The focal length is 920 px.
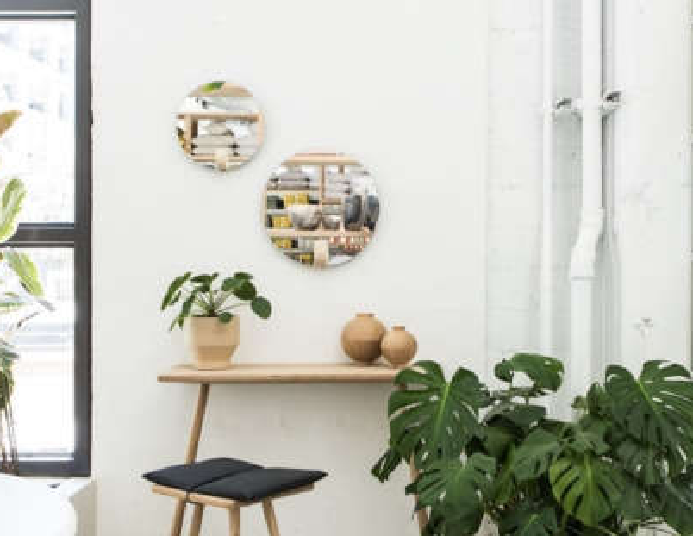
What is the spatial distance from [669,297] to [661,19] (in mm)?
834

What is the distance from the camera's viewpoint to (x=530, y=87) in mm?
3168

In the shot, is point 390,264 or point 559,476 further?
point 390,264

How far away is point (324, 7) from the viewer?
3.20 metres

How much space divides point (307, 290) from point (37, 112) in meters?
1.20

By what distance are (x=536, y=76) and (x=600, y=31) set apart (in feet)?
1.04

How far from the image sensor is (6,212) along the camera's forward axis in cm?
310

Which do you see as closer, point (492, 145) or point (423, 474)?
point (423, 474)

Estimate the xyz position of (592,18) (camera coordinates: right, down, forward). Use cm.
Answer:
(78, -79, 287)

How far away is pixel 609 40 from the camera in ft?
9.52

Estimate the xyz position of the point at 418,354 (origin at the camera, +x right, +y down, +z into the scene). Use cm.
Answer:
(25, 30, 320)

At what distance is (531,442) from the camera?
2.30 metres

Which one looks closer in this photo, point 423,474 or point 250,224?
point 423,474

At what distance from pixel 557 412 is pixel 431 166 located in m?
0.95

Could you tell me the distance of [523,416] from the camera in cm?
247

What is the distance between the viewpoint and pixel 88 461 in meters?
3.34

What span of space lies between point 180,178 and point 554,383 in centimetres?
151

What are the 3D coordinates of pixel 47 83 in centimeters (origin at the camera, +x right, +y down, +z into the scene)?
(-109, -68, 340)

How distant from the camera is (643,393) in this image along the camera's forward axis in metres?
2.28

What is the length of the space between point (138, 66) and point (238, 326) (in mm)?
984

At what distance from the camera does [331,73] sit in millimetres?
3203
